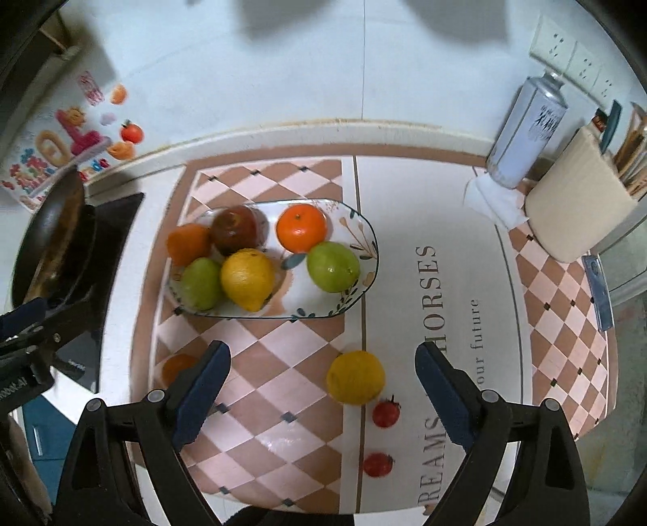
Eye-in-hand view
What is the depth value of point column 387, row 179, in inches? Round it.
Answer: 14in
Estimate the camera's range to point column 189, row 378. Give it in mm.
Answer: 78mm
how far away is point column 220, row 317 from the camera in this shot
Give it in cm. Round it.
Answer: 27cm
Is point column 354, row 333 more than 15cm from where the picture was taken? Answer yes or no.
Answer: Yes
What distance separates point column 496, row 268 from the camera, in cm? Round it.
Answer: 30cm
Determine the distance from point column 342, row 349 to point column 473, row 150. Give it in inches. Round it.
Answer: 17in
